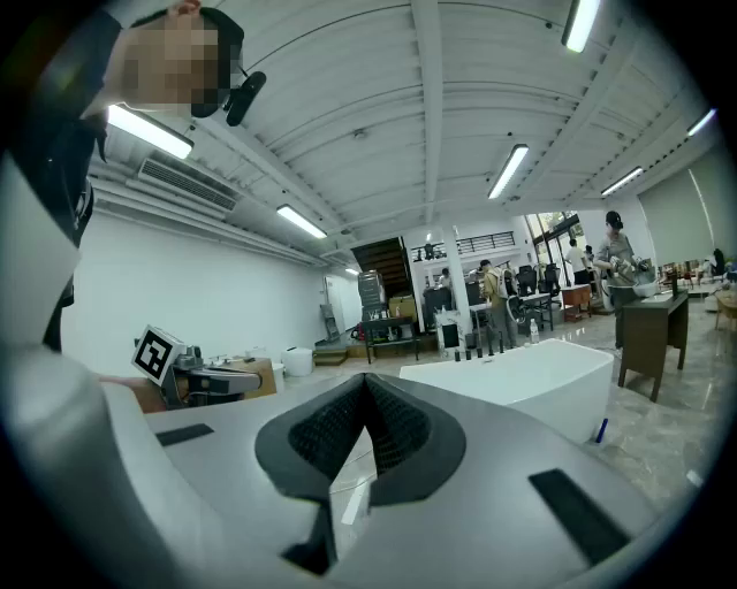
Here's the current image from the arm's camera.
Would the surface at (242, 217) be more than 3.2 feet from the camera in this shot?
yes
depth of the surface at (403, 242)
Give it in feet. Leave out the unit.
14.4
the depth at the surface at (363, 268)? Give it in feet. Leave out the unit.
16.5
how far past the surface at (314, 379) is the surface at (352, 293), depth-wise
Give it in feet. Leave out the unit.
10.5
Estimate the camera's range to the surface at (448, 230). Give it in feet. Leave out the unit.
11.4
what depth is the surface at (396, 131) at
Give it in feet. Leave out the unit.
4.8
